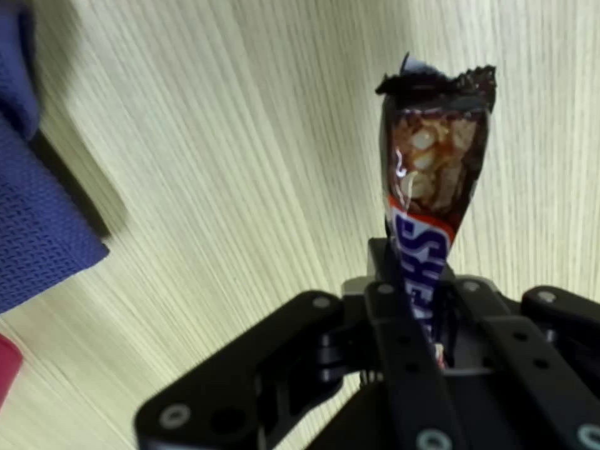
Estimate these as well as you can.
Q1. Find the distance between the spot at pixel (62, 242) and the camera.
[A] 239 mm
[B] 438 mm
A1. [A] 239 mm

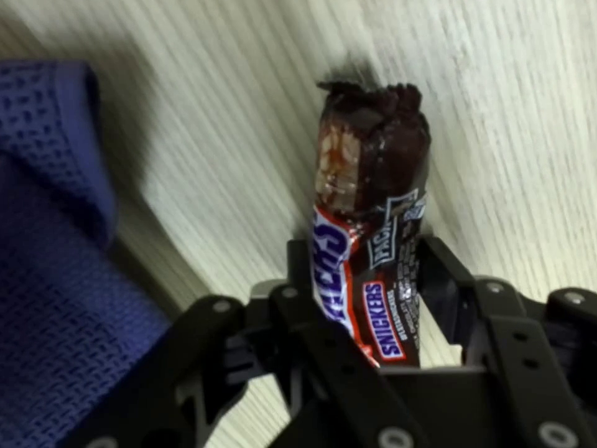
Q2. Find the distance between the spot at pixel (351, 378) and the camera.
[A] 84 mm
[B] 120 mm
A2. [A] 84 mm

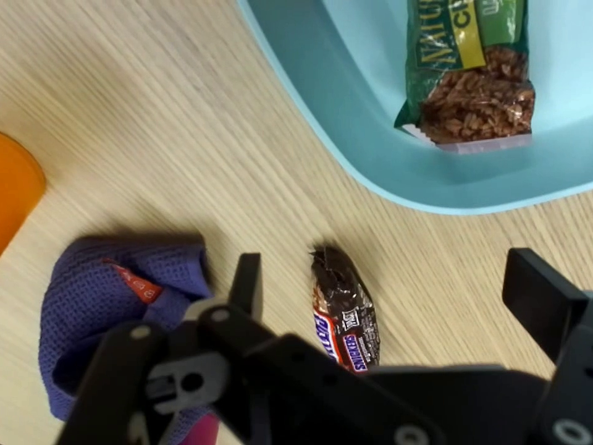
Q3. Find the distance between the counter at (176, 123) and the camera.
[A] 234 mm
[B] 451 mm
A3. [A] 234 mm

